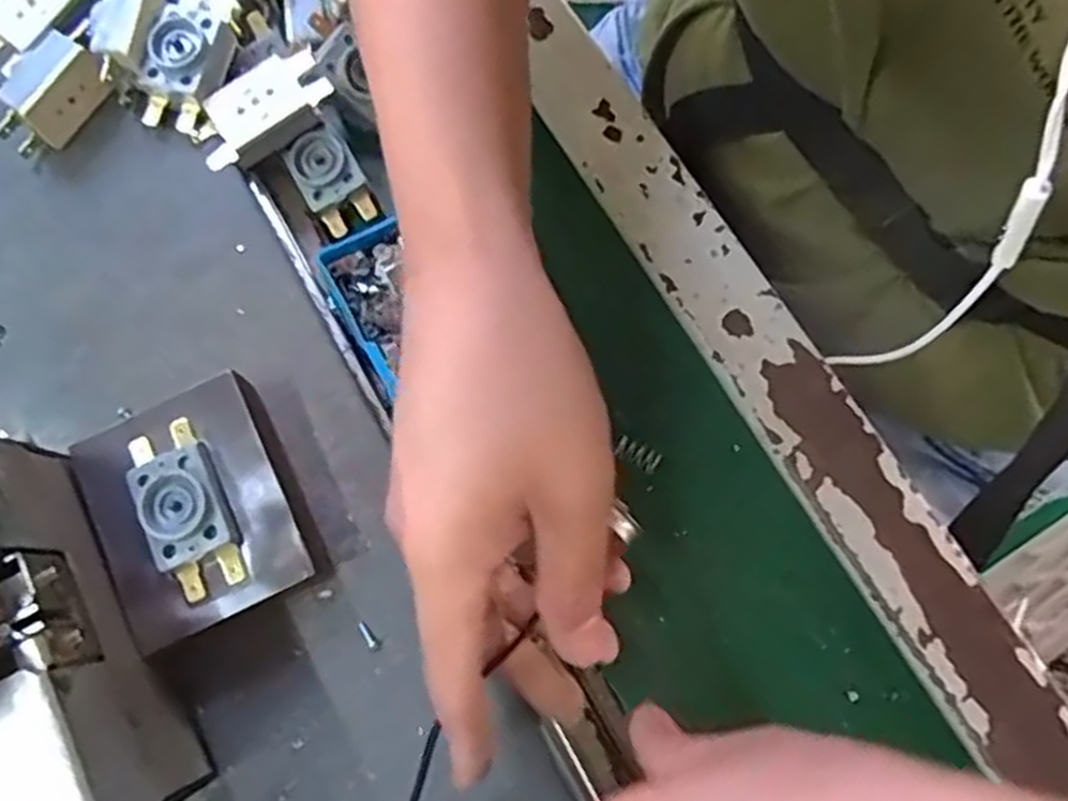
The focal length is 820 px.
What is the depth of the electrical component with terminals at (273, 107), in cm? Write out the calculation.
Endpoints: (206, 163), (333, 85)
True size: about 6.2 cm
Size in the image = sqrt((333 - 206)^2 + (163 - 85)^2) = 149 px
Distance = focal length * true size / size in the image = 820 * 6.2 / 149 = 34.1 cm
